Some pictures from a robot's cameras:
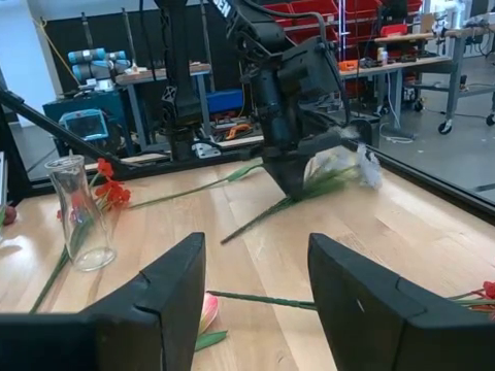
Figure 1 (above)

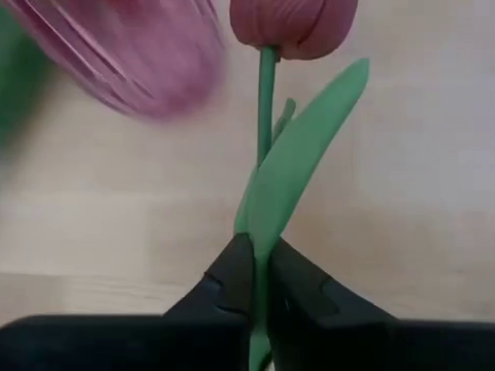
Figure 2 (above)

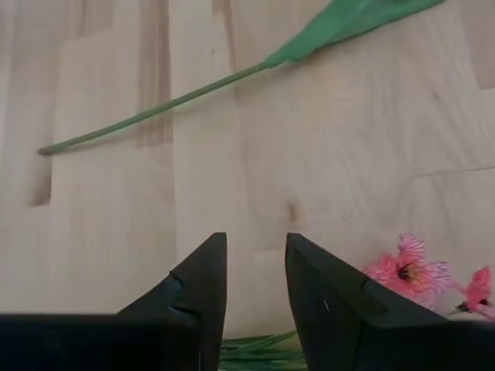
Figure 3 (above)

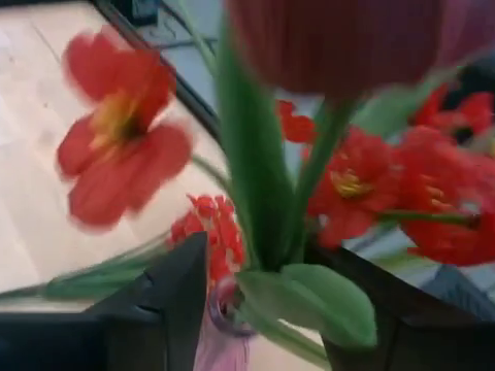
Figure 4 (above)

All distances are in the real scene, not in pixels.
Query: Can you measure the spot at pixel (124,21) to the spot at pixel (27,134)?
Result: around 29.4cm
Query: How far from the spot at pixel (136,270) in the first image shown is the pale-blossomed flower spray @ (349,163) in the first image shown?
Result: around 40.9cm
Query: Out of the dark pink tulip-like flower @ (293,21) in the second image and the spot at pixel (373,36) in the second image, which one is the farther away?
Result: the spot at pixel (373,36) in the second image
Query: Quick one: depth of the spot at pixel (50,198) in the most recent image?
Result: around 33.7cm
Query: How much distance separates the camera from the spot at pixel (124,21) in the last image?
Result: around 56.5cm
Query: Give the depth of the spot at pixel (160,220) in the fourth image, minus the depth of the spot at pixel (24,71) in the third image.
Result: 9.1cm
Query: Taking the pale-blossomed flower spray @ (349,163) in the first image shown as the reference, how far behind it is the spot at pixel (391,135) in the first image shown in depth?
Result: around 309.6cm
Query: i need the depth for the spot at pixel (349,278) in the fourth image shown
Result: around 7.7cm
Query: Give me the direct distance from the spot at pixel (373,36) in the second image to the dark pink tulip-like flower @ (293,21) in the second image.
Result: around 8.3cm
